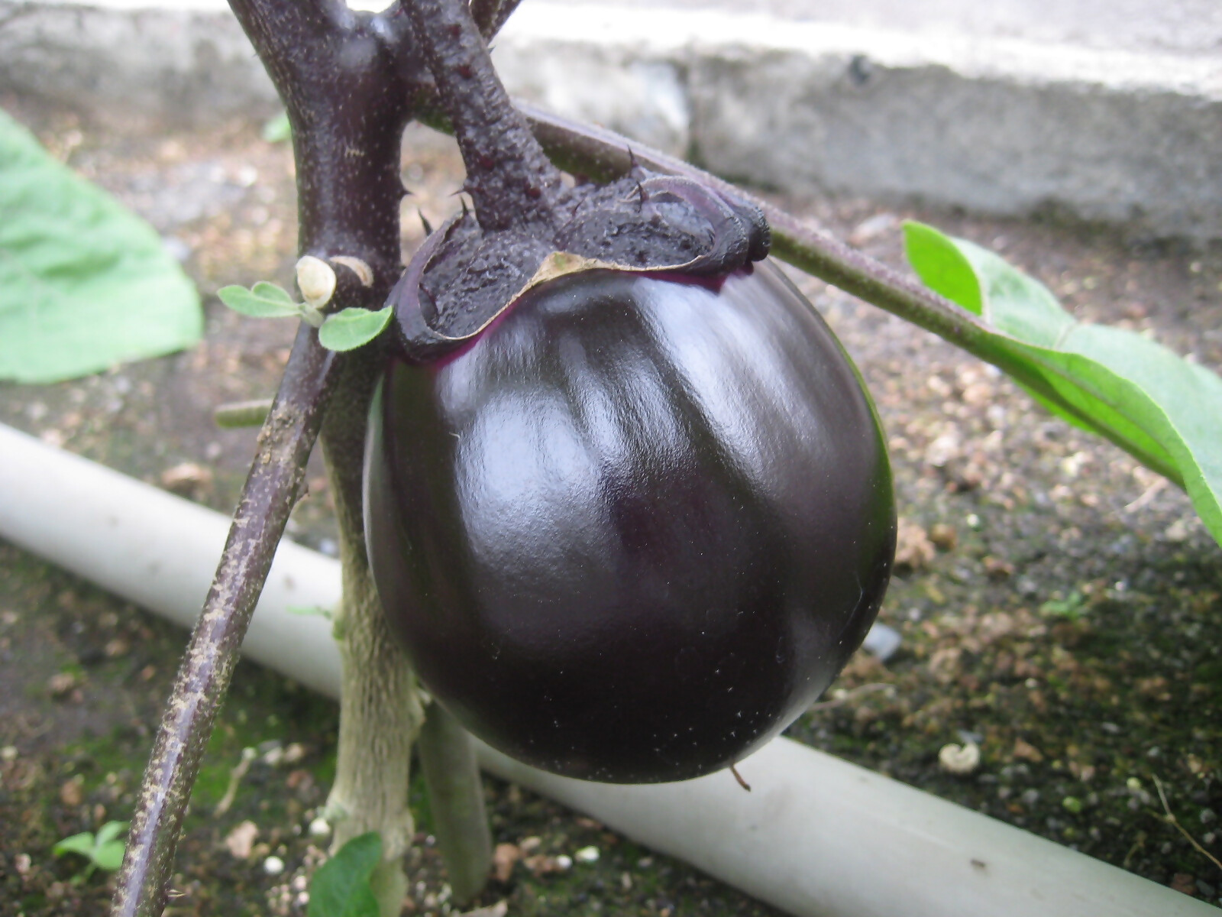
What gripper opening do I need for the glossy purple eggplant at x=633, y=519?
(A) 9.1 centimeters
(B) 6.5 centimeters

(A)

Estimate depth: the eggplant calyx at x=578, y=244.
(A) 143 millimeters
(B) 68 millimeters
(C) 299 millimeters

(C)

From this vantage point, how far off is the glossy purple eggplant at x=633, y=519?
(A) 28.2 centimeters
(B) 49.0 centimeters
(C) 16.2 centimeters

(A)

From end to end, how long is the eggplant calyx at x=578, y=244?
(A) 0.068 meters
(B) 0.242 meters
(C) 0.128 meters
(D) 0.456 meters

(A)

